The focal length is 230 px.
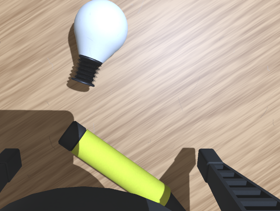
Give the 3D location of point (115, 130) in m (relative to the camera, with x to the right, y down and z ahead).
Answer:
(-0.016, 0.016, 0.146)

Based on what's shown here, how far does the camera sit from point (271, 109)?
0.159 metres

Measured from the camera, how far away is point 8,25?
0.435ft

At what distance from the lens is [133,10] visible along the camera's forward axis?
0.466 ft

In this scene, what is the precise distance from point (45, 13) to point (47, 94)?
0.158ft

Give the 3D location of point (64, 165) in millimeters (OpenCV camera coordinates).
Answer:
(-48, 38, 144)

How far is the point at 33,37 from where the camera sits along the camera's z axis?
135 millimetres

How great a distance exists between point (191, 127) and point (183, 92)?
0.92 inches

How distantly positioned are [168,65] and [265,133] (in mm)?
80

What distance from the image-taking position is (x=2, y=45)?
133 millimetres

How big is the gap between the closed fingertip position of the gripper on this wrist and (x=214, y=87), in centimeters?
8.0

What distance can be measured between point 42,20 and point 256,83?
5.55 inches

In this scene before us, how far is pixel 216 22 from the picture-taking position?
0.491ft

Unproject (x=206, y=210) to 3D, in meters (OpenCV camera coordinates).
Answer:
(0.045, 0.070, 0.159)

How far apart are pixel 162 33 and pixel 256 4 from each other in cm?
6.3

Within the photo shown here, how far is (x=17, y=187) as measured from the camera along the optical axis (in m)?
0.141

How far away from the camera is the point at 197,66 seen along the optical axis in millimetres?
150

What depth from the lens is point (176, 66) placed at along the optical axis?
148mm

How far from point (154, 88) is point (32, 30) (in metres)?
0.082
